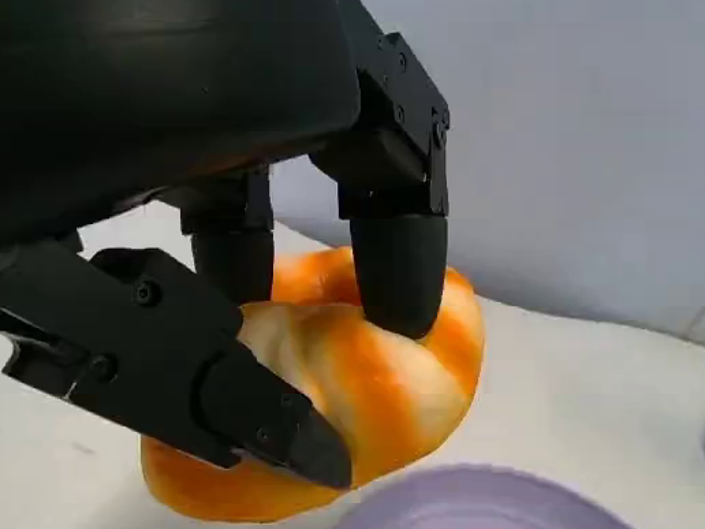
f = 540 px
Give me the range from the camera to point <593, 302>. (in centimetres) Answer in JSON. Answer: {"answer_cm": 47.4}
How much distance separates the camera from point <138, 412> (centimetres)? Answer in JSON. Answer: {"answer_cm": 8.5}
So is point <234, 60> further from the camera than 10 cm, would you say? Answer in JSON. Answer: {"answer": false}
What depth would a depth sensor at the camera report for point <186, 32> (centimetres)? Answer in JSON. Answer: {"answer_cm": 6.3}
